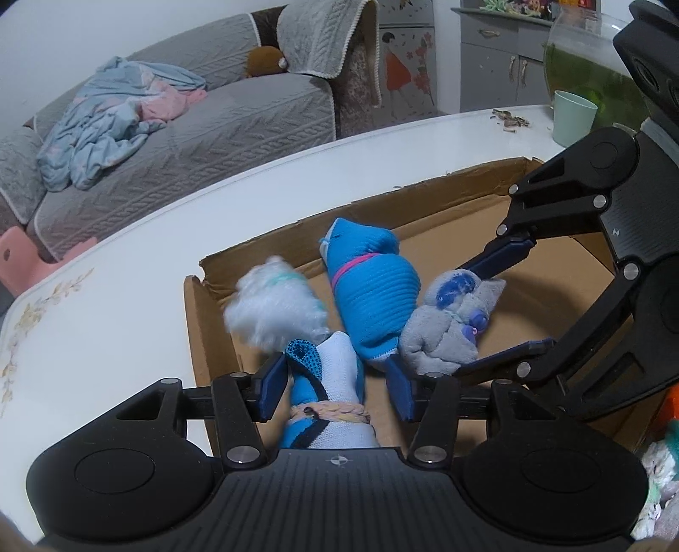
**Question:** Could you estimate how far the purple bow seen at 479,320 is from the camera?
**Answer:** Its depth is about 16.2 centimetres.

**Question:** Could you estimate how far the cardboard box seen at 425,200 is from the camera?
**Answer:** Its depth is about 24.8 centimetres.

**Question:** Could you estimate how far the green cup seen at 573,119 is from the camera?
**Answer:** Its depth is about 32.7 centimetres.

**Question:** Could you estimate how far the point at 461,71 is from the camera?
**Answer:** Its depth is about 117.7 centimetres.

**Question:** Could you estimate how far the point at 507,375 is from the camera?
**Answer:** Its depth is about 12.9 centimetres.

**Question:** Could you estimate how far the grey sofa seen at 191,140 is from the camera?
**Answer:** Its depth is about 84.4 centimetres.

